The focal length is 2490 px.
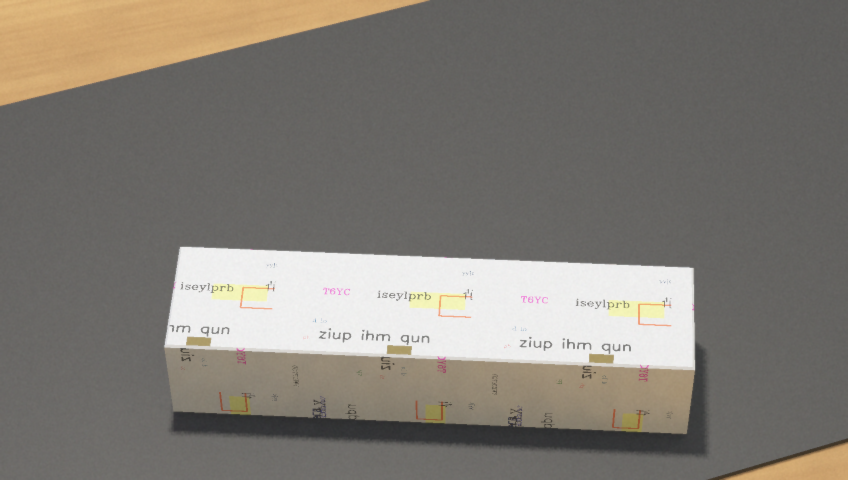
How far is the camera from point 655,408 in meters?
0.89

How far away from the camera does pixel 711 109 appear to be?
3.292ft

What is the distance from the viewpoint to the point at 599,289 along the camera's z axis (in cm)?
89.4

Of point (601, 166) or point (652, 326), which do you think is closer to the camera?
point (652, 326)

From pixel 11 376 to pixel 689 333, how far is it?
250 mm

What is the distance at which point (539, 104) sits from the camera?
3.299 ft

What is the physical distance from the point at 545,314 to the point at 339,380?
0.253 feet

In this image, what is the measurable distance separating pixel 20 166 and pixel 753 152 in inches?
11.42

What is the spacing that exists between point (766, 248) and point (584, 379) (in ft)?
0.39

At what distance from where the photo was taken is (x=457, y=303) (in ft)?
2.92

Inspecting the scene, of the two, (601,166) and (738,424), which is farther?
(601,166)

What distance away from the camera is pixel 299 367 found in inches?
34.80

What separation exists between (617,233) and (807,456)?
0.12m

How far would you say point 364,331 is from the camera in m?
0.88

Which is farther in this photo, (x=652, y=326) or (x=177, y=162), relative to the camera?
(x=177, y=162)

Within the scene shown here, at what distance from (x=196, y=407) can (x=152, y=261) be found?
0.07m

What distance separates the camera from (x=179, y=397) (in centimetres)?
90.2

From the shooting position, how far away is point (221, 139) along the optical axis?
0.99m

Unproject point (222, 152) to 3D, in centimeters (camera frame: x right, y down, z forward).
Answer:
(-8.0, -3.5, 99.0)

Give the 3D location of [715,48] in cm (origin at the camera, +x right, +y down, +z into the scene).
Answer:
(12.0, -7.9, 102.5)

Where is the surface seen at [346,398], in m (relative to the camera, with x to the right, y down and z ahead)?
(-0.028, 0.057, 0.897)
